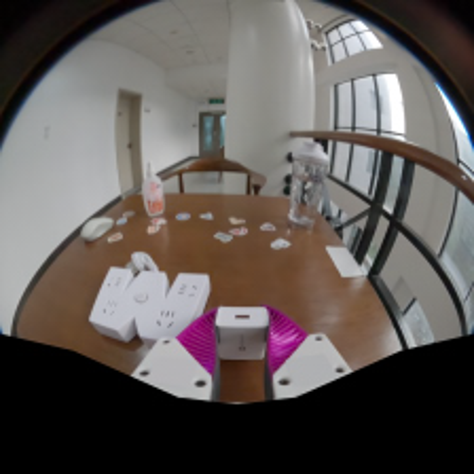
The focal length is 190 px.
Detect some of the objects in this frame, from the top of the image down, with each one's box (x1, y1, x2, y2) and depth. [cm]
1. clear plastic water bottle: [288, 142, 328, 229]; 35.2 cm
2. brown wooden chair: [161, 157, 267, 195]; 81.6 cm
3. white computer mouse: [80, 218, 114, 241]; 35.7 cm
4. small sticker: [229, 226, 248, 237]; 42.0 cm
5. small sticker: [214, 233, 233, 243]; 39.1 cm
6. small sticker: [271, 239, 292, 250]; 37.8 cm
7. white card: [326, 245, 366, 277]; 33.0 cm
8. white power strip: [89, 267, 169, 343]; 19.5 cm
9. white power strip: [135, 273, 209, 345]; 21.2 cm
10. white power strip: [216, 307, 269, 360]; 13.0 cm
11. white power strip: [273, 334, 351, 400]; 6.8 cm
12. white power strip: [131, 339, 212, 400]; 6.9 cm

